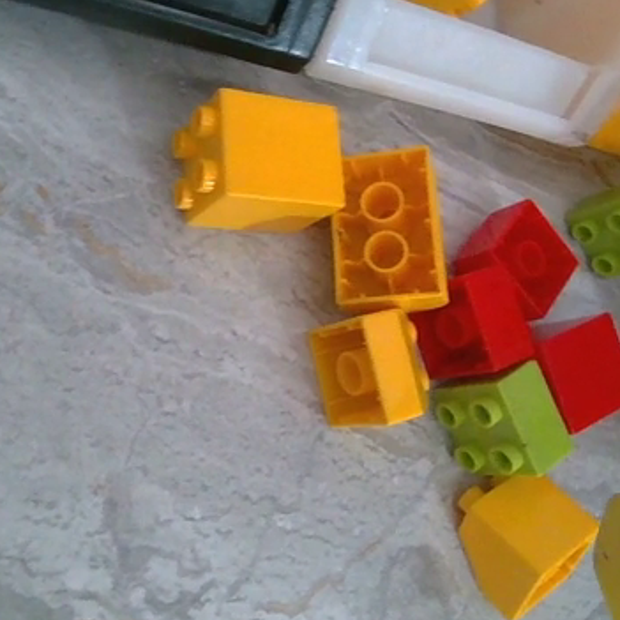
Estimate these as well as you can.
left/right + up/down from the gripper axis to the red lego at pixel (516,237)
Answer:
Right by 9.5 centimeters / down by 2.2 centimeters.
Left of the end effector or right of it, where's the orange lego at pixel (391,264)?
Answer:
Right.
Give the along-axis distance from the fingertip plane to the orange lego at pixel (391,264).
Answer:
13.1 centimeters.
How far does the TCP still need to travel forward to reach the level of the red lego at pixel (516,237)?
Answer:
15.8 centimeters.
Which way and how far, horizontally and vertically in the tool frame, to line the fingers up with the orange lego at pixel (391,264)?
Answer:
Right by 4.5 centimeters / down by 2.0 centimeters.
